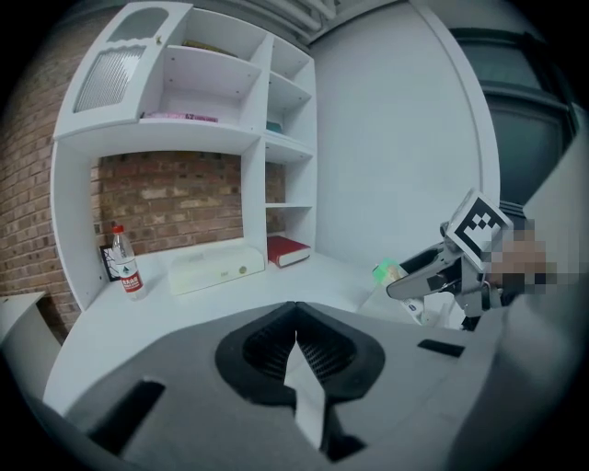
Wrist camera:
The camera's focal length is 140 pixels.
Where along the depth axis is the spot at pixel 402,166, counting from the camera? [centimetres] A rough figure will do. 58
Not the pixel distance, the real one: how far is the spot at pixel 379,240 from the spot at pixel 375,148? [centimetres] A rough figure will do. 55
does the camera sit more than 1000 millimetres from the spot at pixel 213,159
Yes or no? no
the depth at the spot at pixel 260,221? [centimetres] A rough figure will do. 51
